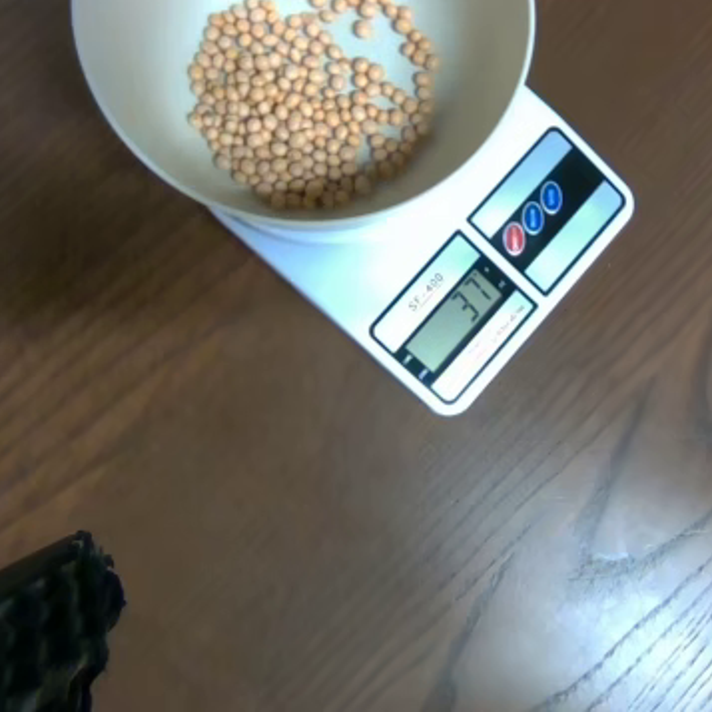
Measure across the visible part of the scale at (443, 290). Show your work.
Actual span ≈ 15.1 cm
Edge pixels: (332, 321), (534, 94)
Span in the image = √((534 − 332)² + (321 − 94)²) = 304 px
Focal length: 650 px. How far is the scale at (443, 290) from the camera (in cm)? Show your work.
Depth = focal length × actual span / span in the image = 650 × 15.1 / 304 = 32.3 cm
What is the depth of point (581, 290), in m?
0.34
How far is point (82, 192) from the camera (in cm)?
32.2
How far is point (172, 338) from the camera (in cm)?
32.0
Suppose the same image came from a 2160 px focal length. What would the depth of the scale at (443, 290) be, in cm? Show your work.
Depth = focal length × actual span / span in the image = 2160 × 15.1 / 304 = 107.3 cm
